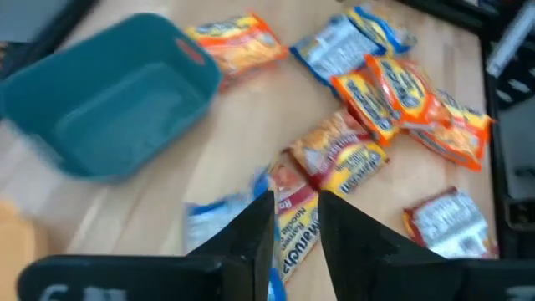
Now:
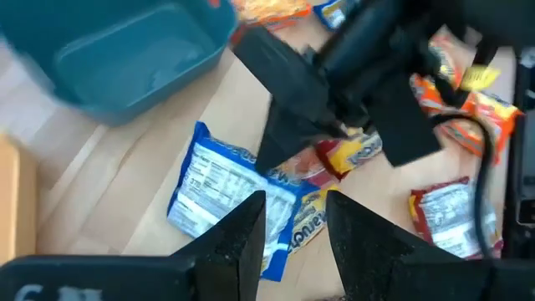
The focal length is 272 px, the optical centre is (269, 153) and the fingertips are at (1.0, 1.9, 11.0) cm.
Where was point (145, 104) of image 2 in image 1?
[143, 162]
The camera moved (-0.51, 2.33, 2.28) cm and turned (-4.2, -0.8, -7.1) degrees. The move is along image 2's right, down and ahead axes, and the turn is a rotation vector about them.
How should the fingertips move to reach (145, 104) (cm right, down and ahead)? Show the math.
Same point in image 1: (143, 162)
Lens distortion: small
Without the rotation = (143, 162) rotated by (4.2, 0.8, 7.1) degrees = (148, 127)
Parallax in y = 127 − 104 = 23 px
Pixels from centre = 127 − 153 = -26 px
Depth = (focal length × move down − pixels from centre × move ahead) / parallax = (272 × 2.33 − (-26) × 2.28) / 23 = (633.76 − (-59.28)) / 23 = 693.04 / 23 = 30.1 cm
Right of the camera ≈ -14.0 cm
Down from the camera ≈ -5.4 cm
From the fingertips = (right, down, depth) − fingertips = (-14.0, -5.4, 30.1) − (1.0, 1.9, 11.0) = (-15.0, -7.3, 19.1) cm
If I closed now, would that point be between the fingertips? no
